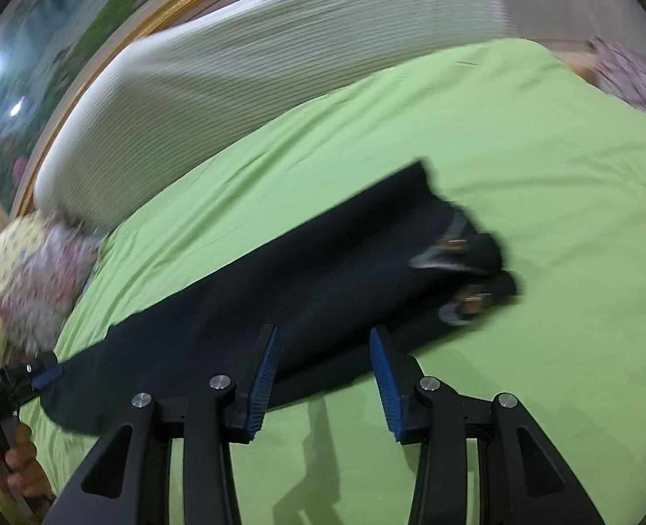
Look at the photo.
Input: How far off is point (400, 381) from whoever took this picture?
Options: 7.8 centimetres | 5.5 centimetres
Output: 7.8 centimetres
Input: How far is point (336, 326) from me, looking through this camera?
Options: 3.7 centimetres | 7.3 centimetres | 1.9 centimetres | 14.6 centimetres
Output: 14.6 centimetres
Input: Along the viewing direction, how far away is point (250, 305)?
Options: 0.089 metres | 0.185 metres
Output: 0.185 metres
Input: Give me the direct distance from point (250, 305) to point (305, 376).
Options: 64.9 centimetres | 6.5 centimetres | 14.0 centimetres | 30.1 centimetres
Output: 6.5 centimetres
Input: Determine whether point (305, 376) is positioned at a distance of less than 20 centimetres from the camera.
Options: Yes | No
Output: Yes
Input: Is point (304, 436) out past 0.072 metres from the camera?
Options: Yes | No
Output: Yes
